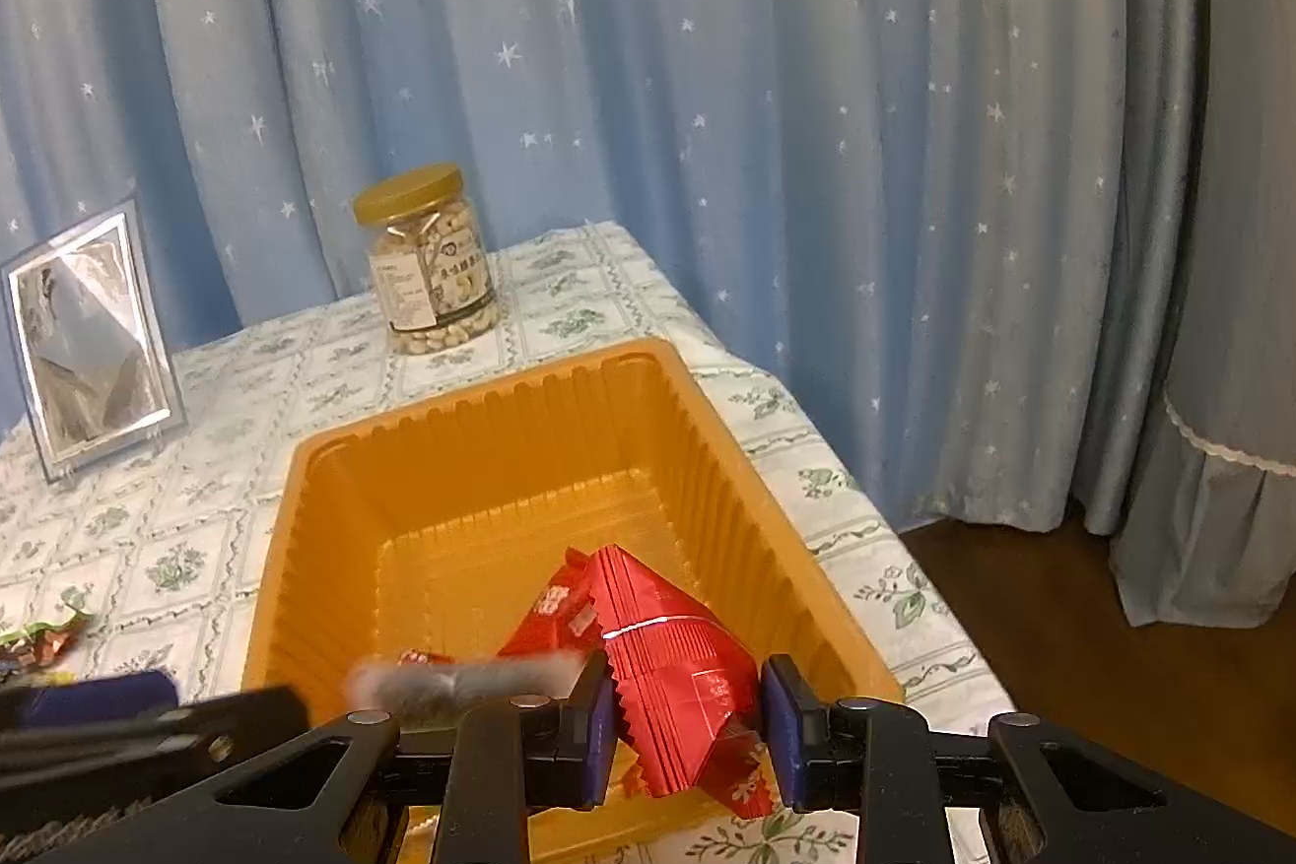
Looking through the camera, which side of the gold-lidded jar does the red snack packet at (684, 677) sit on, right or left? Right.
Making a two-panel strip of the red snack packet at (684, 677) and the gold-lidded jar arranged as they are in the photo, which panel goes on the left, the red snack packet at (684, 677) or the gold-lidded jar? The gold-lidded jar.
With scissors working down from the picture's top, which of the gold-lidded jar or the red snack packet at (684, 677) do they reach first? The gold-lidded jar.
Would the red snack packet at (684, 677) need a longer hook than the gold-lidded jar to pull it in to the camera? No.
